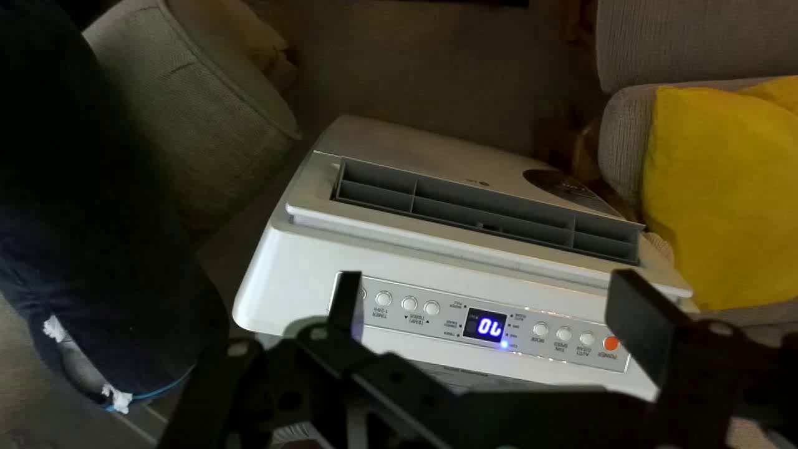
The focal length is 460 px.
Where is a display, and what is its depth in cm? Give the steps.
Pixel: (486, 322)
Opposite edges: (465, 321), (503, 329)
Size in pixels = sqrt((503 - 465)**2 + (329 - 321)**2) = 39 px
Real size ~ 4.0 cm
Depth = focal length * real size / size in pixels = 460 * 4.0 / 39 = 47.2 cm
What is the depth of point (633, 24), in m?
0.840
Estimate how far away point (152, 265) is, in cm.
45.4
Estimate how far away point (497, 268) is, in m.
0.466
